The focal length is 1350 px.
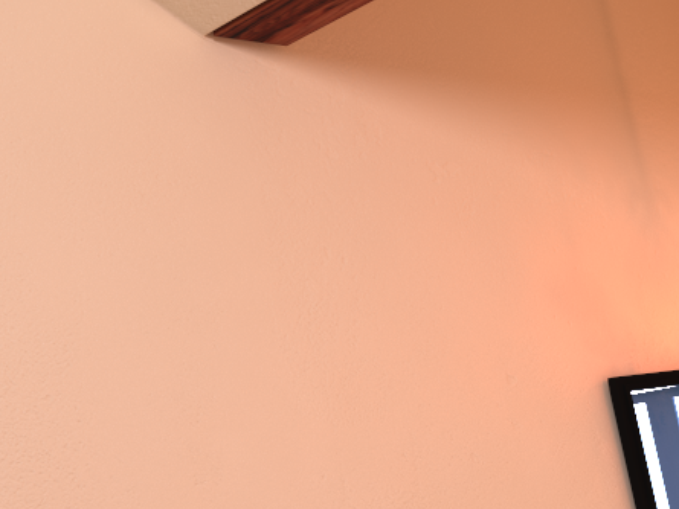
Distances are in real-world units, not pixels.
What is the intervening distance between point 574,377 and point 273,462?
2.06 ft

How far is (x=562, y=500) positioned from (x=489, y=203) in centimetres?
47

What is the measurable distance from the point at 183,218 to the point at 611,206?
897mm

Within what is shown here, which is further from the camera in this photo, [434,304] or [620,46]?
[620,46]

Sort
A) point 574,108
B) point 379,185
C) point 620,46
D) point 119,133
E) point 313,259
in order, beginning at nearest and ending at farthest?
point 119,133, point 313,259, point 379,185, point 574,108, point 620,46

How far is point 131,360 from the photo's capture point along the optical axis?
62.4 inches

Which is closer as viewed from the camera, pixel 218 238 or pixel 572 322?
pixel 218 238

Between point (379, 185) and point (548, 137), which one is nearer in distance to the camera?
point (379, 185)

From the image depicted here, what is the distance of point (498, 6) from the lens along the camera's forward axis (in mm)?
2250

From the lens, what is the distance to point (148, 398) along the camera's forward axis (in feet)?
5.20

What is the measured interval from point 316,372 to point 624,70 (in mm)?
1005

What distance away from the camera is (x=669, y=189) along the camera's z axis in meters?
2.43

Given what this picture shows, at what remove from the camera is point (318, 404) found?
175cm

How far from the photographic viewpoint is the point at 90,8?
66.8 inches

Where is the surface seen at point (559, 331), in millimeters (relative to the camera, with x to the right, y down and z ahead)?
(347, 122, 2114)

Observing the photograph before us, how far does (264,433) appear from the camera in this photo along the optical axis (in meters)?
1.68

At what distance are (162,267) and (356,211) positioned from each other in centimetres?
35

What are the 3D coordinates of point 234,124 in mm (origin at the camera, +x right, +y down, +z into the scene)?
(-137, -170, 1792)

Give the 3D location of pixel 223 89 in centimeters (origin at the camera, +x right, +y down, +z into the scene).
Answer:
(-15, -22, 180)

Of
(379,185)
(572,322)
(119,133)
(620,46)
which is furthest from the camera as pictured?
(620,46)

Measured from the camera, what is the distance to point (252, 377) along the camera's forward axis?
169cm

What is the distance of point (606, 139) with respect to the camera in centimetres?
235

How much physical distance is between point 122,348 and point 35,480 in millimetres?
192
